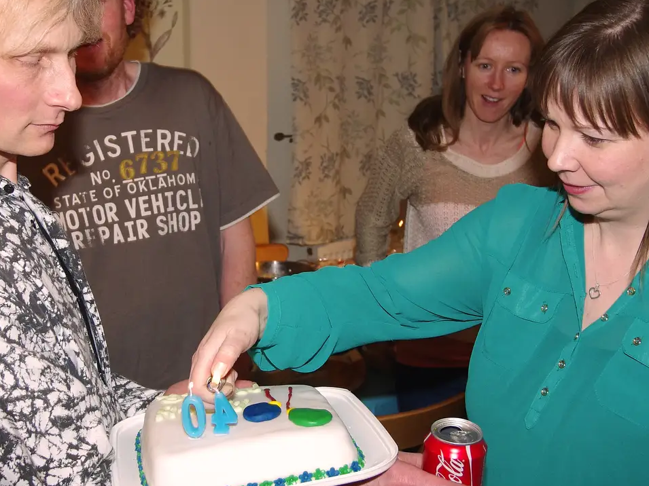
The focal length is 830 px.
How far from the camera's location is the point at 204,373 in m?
1.26

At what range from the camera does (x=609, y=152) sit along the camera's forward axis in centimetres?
121

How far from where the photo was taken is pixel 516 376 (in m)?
1.33

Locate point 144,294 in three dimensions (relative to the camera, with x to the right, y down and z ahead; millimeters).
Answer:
(-455, 130, 2072)

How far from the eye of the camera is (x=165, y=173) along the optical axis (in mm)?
2116

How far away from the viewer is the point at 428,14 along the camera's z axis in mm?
5113

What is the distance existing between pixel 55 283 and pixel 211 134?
1102mm

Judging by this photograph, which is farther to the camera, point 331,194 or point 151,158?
point 331,194

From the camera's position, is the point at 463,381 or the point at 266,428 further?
the point at 463,381

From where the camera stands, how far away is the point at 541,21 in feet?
20.4

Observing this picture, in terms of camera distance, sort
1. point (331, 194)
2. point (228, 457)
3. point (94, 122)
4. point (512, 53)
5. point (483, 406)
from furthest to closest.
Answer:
point (331, 194) → point (512, 53) → point (94, 122) → point (483, 406) → point (228, 457)

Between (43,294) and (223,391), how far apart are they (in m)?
0.31

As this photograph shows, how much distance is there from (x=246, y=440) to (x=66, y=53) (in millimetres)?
602

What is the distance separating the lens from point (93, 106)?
2.08 metres

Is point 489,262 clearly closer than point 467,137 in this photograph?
Yes

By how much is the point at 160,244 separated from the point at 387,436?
105 centimetres

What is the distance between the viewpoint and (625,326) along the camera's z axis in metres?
1.25

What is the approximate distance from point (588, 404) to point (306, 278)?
0.52 m

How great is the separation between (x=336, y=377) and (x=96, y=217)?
32.7 inches

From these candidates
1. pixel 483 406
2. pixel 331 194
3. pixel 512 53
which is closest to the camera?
pixel 483 406

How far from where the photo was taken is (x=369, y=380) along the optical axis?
108 inches

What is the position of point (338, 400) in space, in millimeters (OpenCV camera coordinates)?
(22, 260, 1367)

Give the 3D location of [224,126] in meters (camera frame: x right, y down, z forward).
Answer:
(-0.28, -0.32, 2.28)
